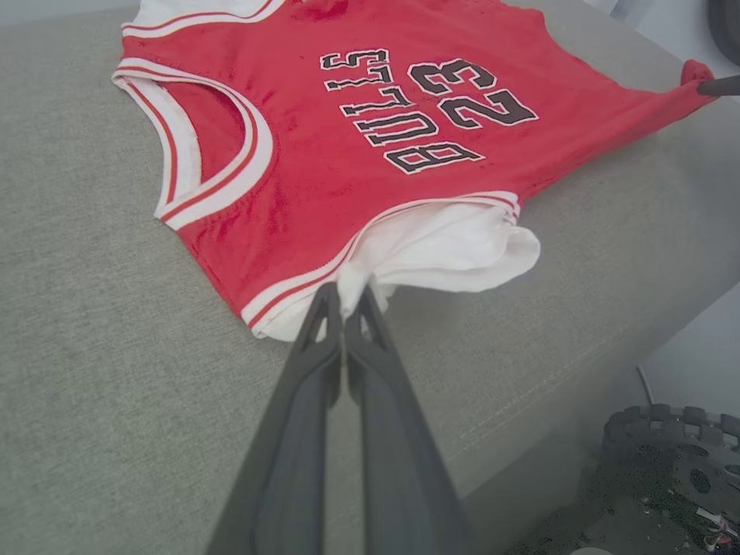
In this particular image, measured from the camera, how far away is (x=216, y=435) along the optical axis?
0.579 ft

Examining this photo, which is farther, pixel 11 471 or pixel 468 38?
pixel 468 38

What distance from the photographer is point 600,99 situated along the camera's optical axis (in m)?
0.352

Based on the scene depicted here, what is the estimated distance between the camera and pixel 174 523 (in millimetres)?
158

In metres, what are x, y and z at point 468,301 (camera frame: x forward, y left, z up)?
(0.237, -0.061, -0.014)

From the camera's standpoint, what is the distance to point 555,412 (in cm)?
22.7

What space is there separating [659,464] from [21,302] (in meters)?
0.602

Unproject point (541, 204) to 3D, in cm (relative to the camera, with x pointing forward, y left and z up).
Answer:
(28.5, -12.9, 5.5)

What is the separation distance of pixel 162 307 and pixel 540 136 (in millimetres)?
307

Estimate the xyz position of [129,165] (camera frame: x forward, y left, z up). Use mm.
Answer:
(231, 153, 71)

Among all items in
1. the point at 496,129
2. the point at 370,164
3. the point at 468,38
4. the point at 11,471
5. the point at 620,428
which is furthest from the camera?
the point at 620,428

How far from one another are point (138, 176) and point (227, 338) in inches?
4.80

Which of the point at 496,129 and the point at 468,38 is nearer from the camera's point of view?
the point at 496,129

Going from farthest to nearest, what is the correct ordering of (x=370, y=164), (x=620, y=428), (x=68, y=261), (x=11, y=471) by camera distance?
(x=620, y=428) > (x=370, y=164) > (x=68, y=261) > (x=11, y=471)

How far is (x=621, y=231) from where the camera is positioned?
296 mm

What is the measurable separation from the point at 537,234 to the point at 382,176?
0.119 meters

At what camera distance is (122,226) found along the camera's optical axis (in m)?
0.210

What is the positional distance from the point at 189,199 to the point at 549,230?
24.5 centimetres

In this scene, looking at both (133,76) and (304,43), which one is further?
(304,43)

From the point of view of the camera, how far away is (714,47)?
2.944ft

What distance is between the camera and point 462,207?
0.158m

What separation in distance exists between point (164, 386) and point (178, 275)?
59 millimetres

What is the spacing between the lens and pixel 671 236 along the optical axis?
307 millimetres
